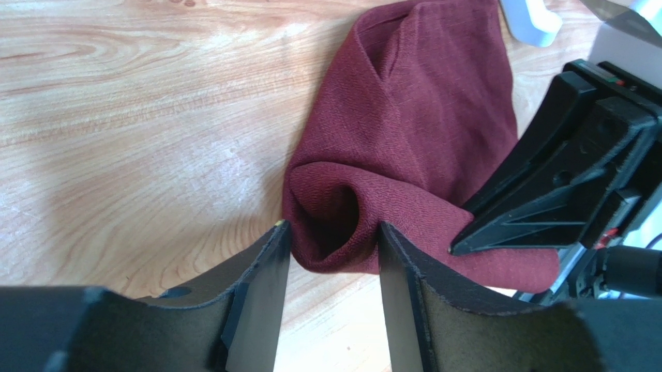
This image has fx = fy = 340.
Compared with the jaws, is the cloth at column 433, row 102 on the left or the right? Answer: I'm going with right.
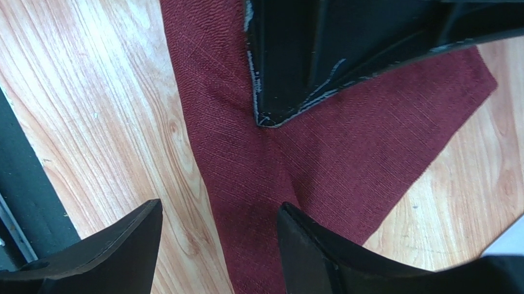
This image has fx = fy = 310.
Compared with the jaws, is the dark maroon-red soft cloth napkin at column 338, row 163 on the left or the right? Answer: I'm going with right.
